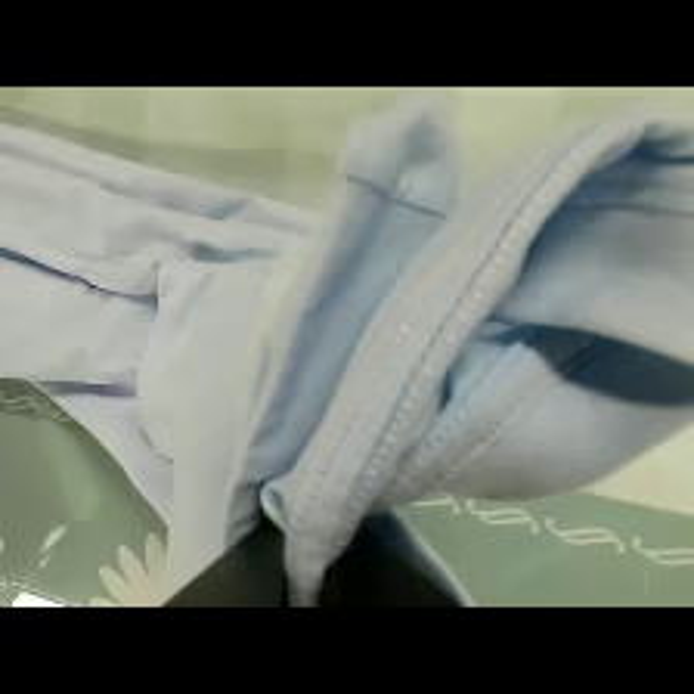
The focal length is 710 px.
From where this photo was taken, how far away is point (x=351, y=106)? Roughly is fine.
32 centimetres
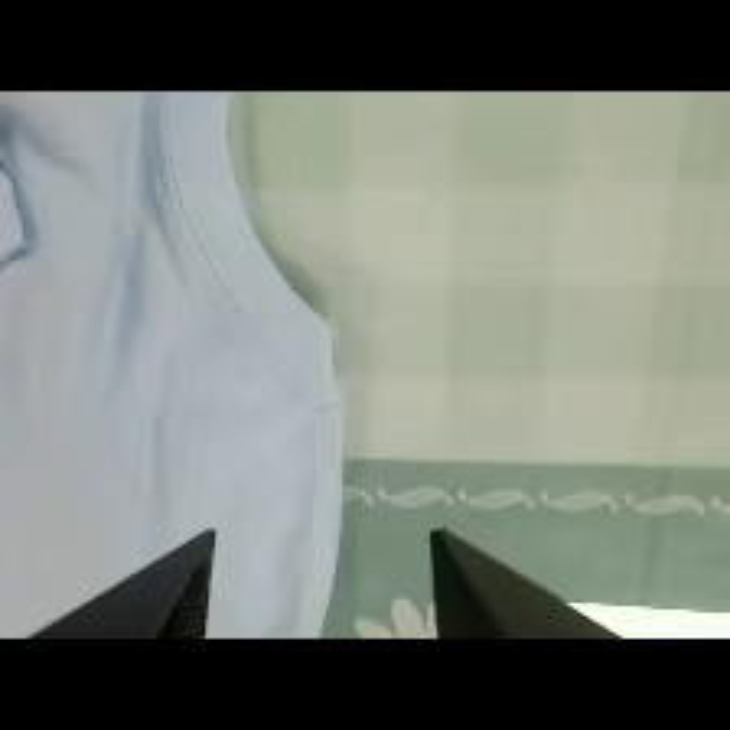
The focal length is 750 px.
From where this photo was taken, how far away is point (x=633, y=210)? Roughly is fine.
30 centimetres
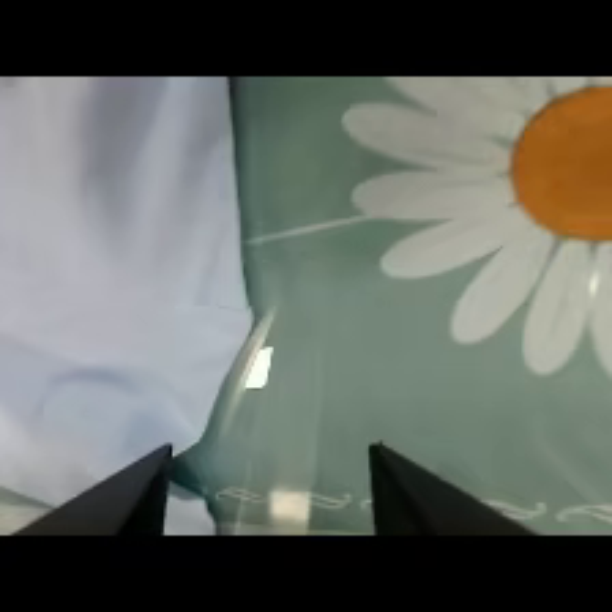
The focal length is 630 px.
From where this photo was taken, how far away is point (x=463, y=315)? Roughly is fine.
18 centimetres
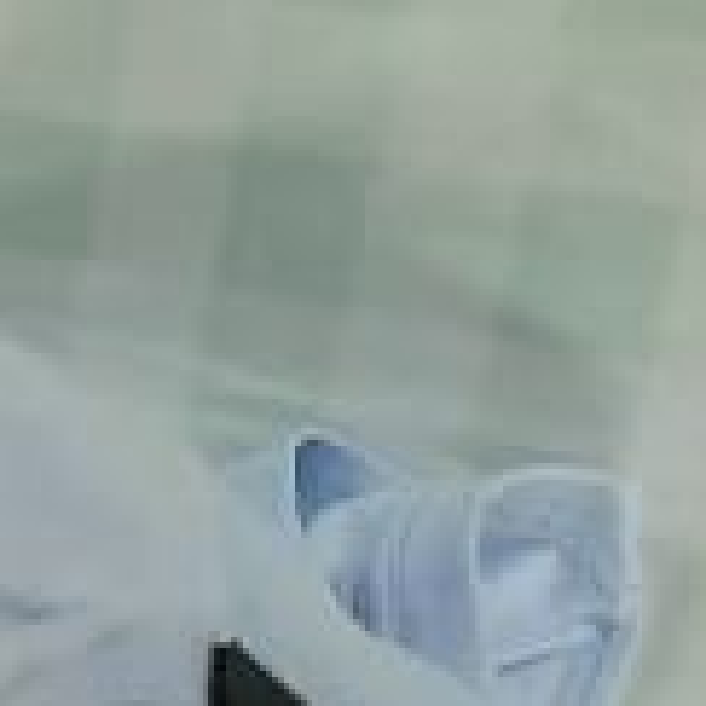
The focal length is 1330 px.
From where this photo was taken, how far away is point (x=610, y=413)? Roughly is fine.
35 centimetres
